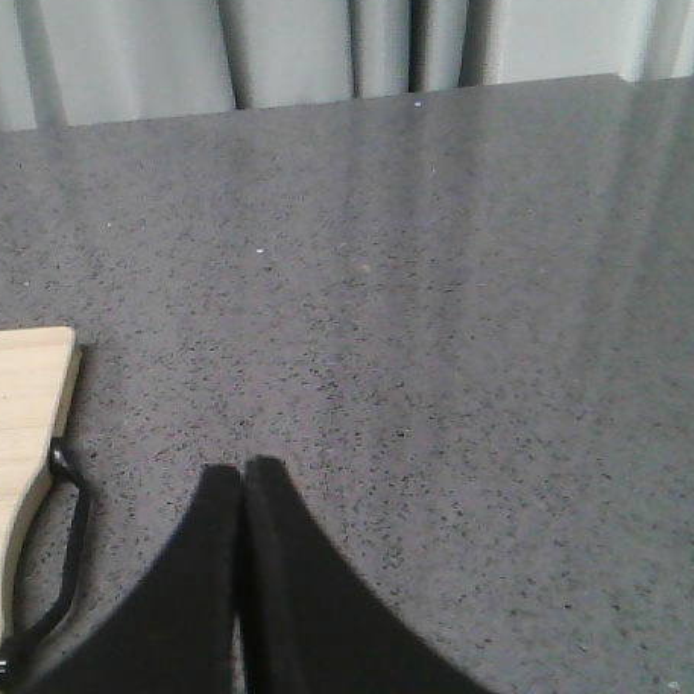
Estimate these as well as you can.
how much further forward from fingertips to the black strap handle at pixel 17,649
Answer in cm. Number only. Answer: 11.2
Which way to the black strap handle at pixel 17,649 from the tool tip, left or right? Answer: left
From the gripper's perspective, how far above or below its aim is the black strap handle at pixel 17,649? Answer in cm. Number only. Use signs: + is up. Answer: -13.6
